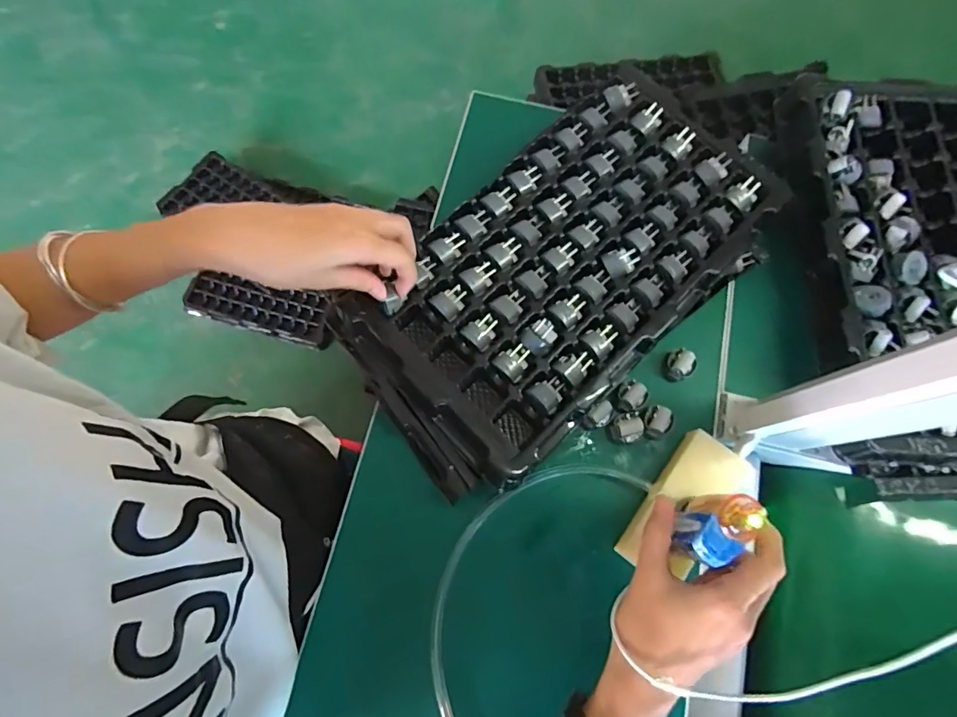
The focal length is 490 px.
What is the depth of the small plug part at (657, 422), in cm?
42.3
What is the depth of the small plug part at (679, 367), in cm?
43.6
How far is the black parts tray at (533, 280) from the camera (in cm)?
42.9
